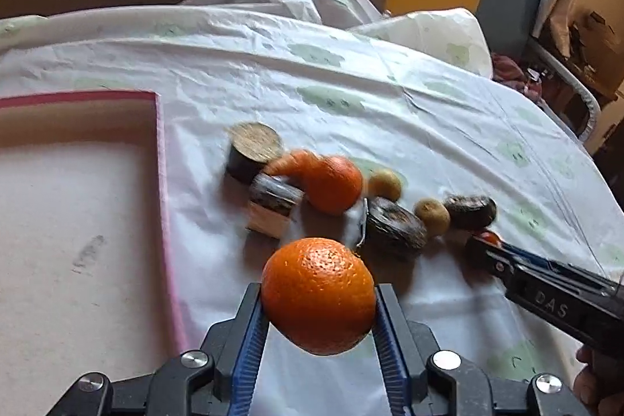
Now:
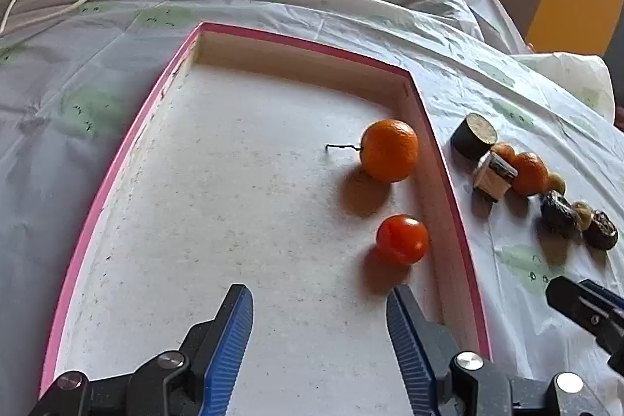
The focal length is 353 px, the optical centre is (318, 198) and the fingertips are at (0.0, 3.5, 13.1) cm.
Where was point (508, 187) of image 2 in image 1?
[290, 219]
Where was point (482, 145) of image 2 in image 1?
[255, 165]
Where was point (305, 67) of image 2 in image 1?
[64, 121]
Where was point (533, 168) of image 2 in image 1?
[335, 179]
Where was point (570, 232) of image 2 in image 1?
[408, 252]
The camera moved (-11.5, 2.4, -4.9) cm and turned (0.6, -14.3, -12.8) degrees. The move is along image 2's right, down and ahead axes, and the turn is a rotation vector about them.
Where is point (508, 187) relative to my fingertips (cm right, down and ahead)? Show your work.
In image 1: (290, 219)
Lens distortion: too large to triangulate
Depth ~ 23.8 cm
Right of the camera ~ 14.2 cm
Down from the camera ~ -0.8 cm
From the fingertips = (right, down, depth) - fingertips = (14.2, -0.8, 23.8) - (0.0, 3.5, 13.1) = (14.2, -4.3, 10.7) cm
Between the fingers? no
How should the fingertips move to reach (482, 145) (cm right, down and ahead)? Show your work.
In image 1: (255, 165)
Lens distortion: too large to triangulate
Depth ~ 26.7 cm
Right of the camera ~ 13.5 cm
Down from the camera ~ -4.4 cm
From the fingertips = (right, down, depth) - fingertips = (13.5, -4.4, 26.7) - (0.0, 3.5, 13.1) = (13.5, -7.9, 13.6) cm
Between the fingers? no
